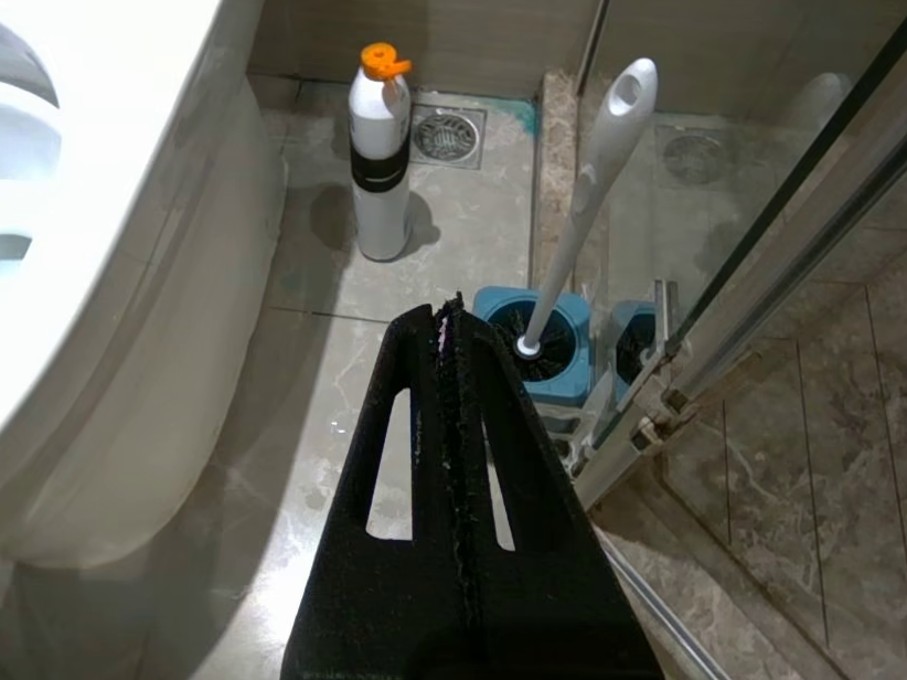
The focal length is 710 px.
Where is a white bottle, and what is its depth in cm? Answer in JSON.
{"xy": [377, 89], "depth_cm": 61.5}
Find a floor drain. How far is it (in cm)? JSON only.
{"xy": [446, 125], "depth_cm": 89.8}
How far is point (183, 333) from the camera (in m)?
0.635
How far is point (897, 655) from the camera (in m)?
0.609
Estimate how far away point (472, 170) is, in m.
0.868
